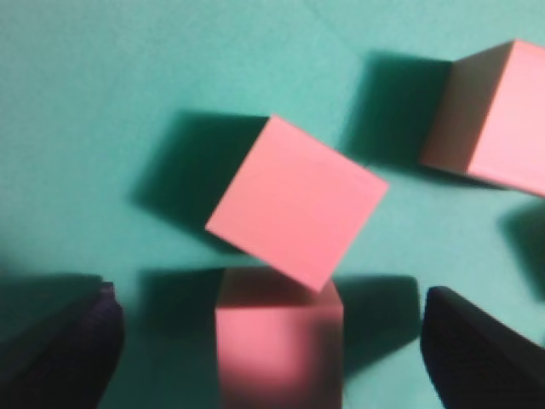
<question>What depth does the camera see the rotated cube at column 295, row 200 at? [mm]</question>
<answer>Approx. 95 mm.</answer>
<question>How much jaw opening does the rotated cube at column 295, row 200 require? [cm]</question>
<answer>Approx. 3.1 cm.</answer>
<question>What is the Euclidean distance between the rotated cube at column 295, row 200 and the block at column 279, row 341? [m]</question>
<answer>Approx. 0.034 m.</answer>
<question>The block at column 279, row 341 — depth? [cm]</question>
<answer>Approx. 9.9 cm.</answer>
